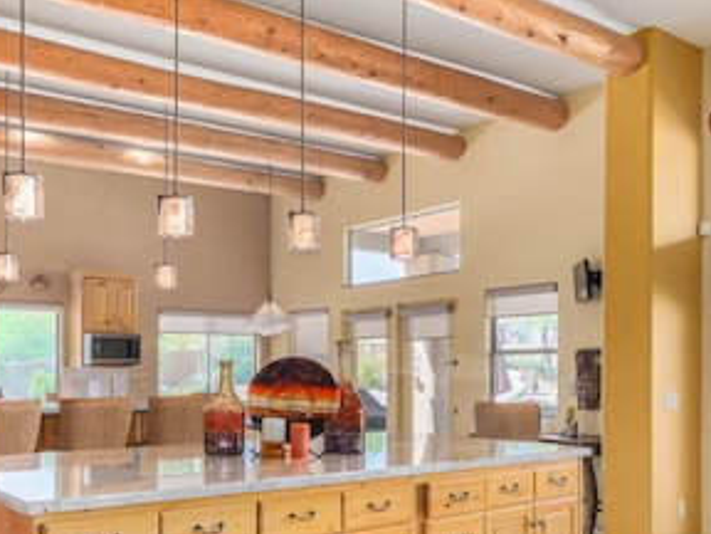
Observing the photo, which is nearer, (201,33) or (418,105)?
(201,33)

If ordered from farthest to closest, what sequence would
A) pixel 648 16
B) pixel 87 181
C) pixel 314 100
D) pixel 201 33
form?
pixel 87 181 → pixel 314 100 → pixel 648 16 → pixel 201 33

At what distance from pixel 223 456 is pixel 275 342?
668 cm

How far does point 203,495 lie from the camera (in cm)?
253

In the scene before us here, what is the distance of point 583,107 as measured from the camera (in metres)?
7.15

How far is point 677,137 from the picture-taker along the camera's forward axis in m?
6.12

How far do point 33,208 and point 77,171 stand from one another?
203 inches

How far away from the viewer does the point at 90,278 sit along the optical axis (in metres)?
8.05

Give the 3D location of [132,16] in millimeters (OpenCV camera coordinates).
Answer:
(-1267, -1398, 4477)

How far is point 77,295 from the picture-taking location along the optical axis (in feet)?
26.4

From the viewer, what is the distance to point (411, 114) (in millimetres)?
7716

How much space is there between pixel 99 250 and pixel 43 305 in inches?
35.5

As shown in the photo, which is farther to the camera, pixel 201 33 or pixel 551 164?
pixel 551 164

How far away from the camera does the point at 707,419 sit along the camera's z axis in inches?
238

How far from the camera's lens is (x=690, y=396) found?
6.02m

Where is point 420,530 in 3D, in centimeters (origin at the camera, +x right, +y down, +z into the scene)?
(27, 111, 334)

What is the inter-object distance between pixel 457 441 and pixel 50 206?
563 centimetres

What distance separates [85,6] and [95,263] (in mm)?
4586

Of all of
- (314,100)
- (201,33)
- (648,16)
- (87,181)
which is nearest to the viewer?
(201,33)

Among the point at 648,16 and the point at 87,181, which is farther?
the point at 87,181

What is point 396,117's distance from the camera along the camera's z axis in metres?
7.73

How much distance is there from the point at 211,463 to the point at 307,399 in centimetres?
53

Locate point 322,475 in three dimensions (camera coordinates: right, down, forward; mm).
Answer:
(-125, 774, 2886)
